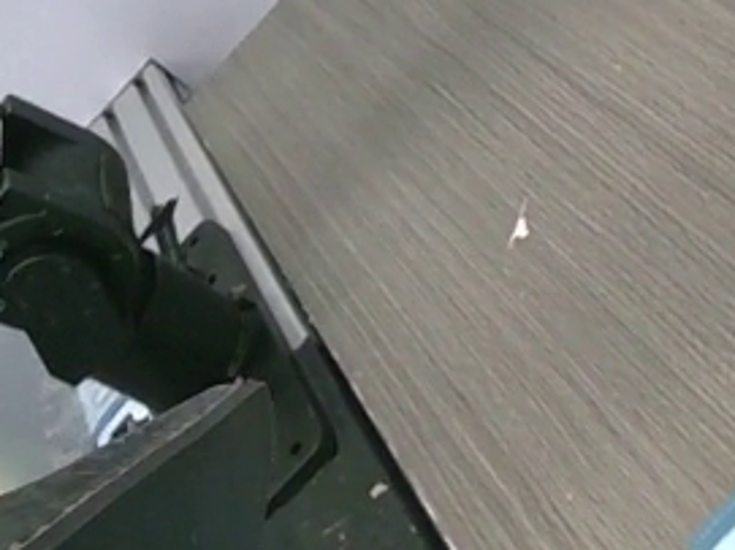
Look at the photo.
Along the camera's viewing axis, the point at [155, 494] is 121 mm out.
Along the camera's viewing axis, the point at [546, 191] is 490 mm out.
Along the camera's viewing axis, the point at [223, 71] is 748 mm out.
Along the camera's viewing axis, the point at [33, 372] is 713 mm out.
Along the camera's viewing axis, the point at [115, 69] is 816 mm out.
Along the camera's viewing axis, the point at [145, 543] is 118 mm out.
